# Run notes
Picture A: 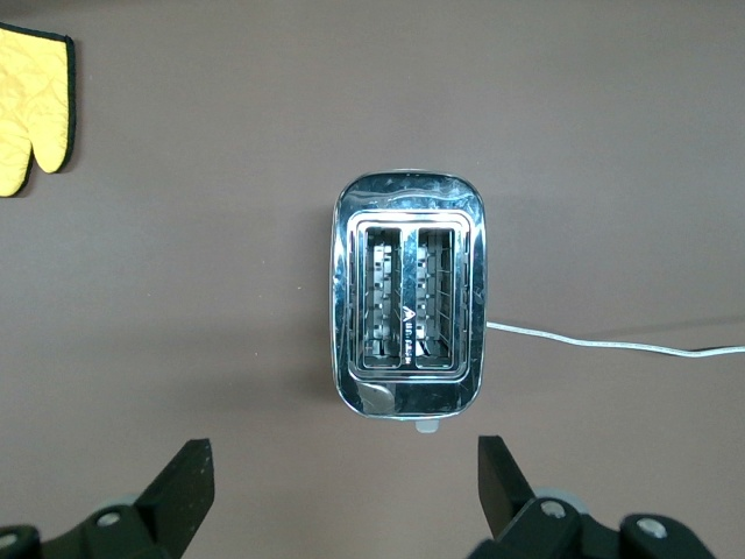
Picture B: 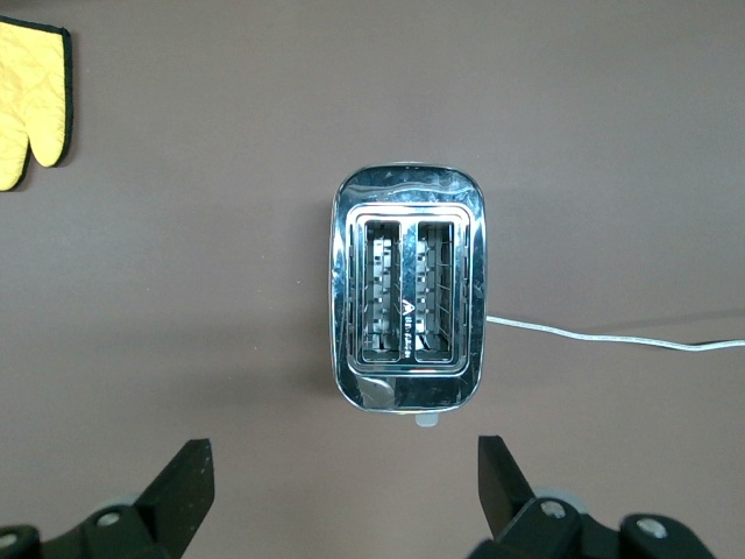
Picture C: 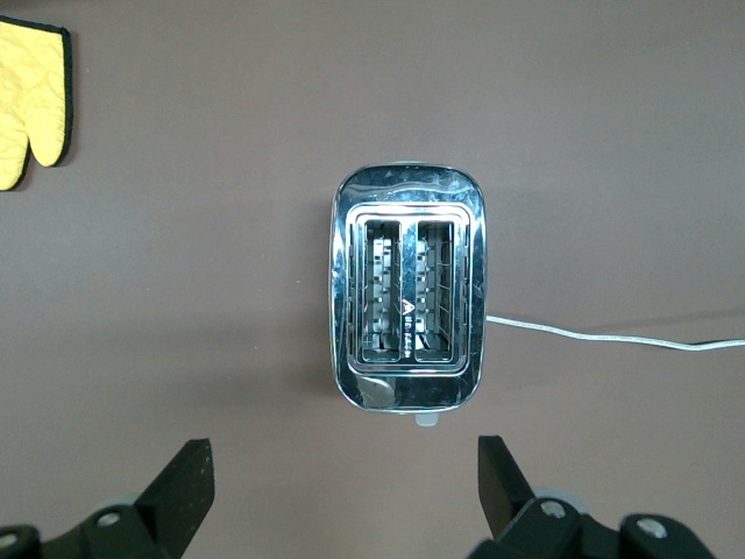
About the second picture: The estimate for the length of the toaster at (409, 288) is 24.7 cm.
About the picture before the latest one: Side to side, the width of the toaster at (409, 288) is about 15.3 cm.
